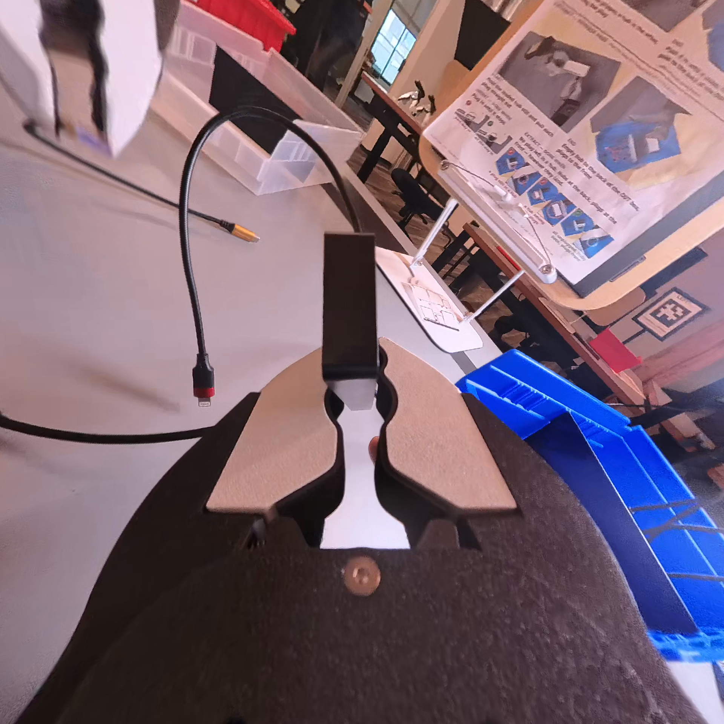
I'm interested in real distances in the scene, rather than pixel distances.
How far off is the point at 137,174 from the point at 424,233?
13.138ft

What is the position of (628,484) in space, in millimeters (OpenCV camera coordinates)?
(342, 157, 389)

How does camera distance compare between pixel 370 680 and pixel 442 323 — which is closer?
pixel 370 680

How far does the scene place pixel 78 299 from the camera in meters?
0.19

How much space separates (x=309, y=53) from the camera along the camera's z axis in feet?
9.09

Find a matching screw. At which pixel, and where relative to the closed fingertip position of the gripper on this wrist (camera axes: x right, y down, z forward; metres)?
(361, 576), offset (0.000, 0.045, -0.092)

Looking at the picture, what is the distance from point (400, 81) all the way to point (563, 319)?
4699mm

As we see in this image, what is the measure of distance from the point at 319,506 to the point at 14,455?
0.15 metres

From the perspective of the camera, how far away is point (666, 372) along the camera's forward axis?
1.94m

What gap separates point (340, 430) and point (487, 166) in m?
0.45

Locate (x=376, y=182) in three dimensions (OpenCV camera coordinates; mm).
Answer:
(186, -2359, 3996)

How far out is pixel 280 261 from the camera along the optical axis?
339mm

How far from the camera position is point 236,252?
30.2 centimetres

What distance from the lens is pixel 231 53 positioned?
18.06 inches

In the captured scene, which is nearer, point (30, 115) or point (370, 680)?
point (370, 680)

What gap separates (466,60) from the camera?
167.1 centimetres

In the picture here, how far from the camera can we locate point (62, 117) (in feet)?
0.43

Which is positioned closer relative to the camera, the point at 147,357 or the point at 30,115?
the point at 30,115
